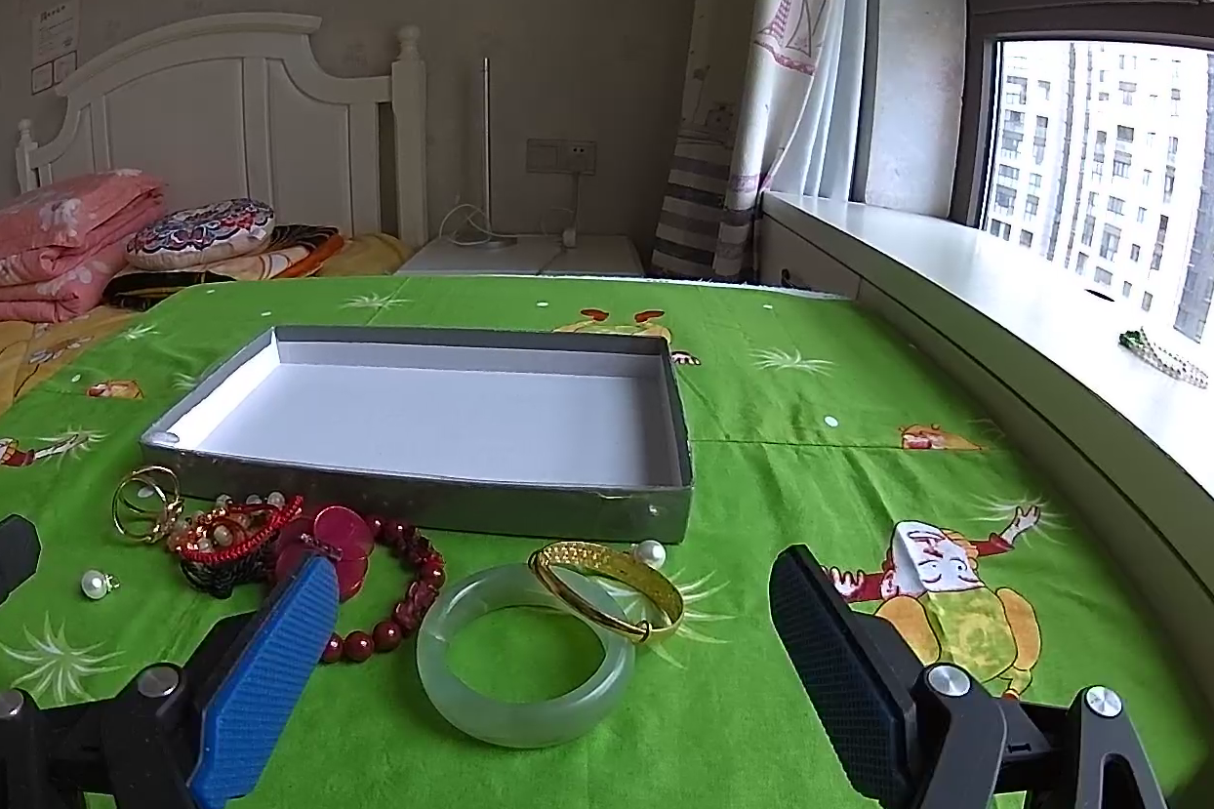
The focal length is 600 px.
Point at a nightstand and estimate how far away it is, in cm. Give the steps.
Location: (538, 254)
Edge pixels: (413, 256), (637, 256)
Span in pixels = 637 - 413 = 224 px
Real span ≈ 51.4 cm
Depth = focal length * real span / span in pixels = 600 * 51.4 / 224 = 137.7 cm
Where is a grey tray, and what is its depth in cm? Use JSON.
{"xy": [538, 434], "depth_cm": 35.2}
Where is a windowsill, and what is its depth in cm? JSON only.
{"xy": [1015, 289], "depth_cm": 48.9}
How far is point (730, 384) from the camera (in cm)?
41.7
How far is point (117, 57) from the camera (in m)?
1.250
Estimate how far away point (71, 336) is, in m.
0.961
